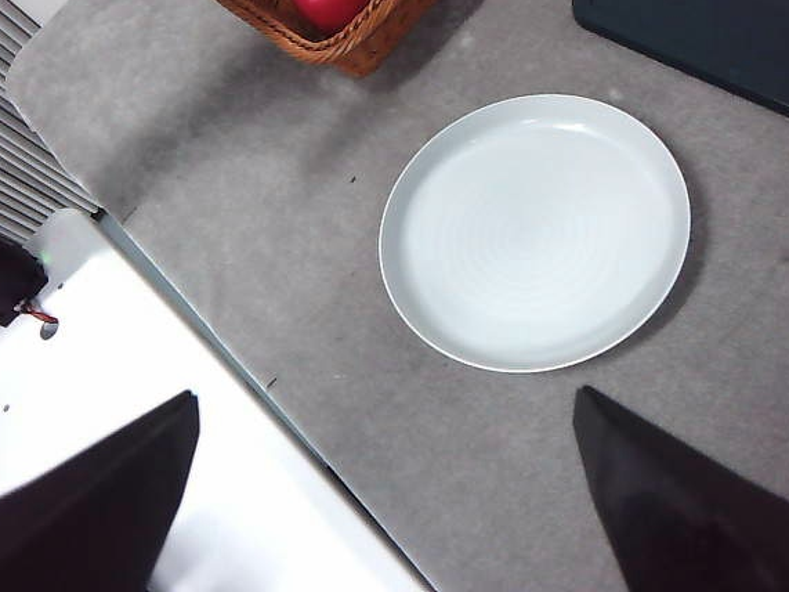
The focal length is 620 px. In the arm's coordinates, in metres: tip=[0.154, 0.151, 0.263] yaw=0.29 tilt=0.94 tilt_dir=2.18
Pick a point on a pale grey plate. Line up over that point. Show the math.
Pale grey plate: pixel (538, 231)
Where the gripper would land: (574, 529)
Gap right in the picture ≈ 0.003 m
Gap up in the picture ≈ 0.168 m
Picture right, in the arm's axes = (cos(yaw), sin(yaw)) = (cos(0.29), sin(0.29)) = (0.958, 0.286)
Picture up, in the arm's axes = (-sin(yaw), cos(yaw)) = (-0.286, 0.958)
Move = gap right × picture right + gap up × picture up = 0.003 × (0.958, 0.286) + 0.168 × (-0.286, 0.958) = (-0.045, 0.162) m
Goal = tip + move = (0.154, 0.151) + (-0.045, 0.162) = (0.109, 0.313) m
Length of the move = √((-0.045)² + 0.162²) = 0.168 m
Lined up to begin with (within 0.02 m)? 0.168 ≥ 0.02, so no
